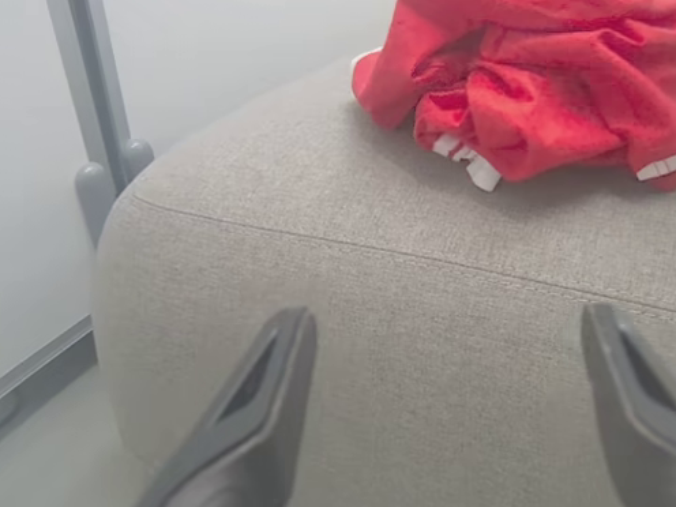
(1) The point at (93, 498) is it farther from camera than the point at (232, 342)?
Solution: Yep.
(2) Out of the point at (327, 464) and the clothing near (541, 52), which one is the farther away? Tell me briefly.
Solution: The point at (327, 464).
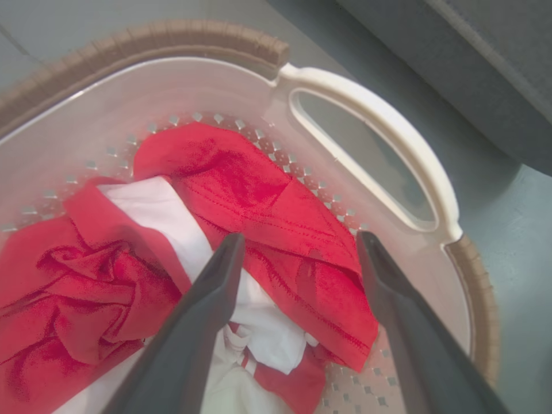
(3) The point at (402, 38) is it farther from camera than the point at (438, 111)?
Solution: Nope.
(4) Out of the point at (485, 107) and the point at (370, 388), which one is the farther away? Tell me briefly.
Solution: The point at (485, 107).
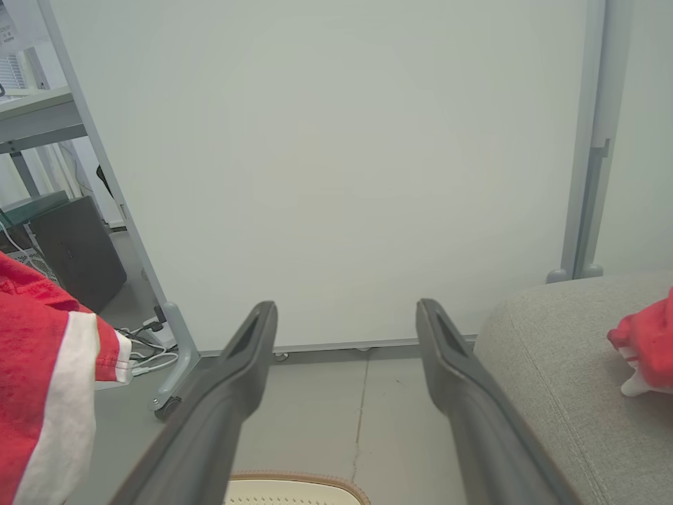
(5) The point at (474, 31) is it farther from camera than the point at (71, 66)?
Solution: Nope.
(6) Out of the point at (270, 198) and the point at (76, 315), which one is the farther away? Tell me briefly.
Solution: The point at (270, 198).
